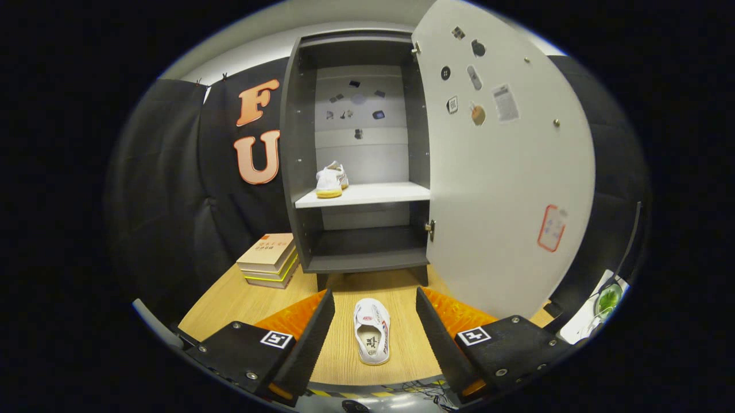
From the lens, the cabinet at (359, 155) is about 64.9 centimeters away.
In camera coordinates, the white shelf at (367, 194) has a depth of 47.5 centimeters.
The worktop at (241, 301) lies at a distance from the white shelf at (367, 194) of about 56.6 centimeters.
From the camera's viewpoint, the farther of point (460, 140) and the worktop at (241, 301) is the worktop at (241, 301).
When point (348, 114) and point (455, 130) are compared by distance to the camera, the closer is point (455, 130).
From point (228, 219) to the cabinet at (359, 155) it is 81.6 centimeters.
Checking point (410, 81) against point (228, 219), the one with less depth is point (410, 81).
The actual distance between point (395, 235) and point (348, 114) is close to 53.5 centimeters.
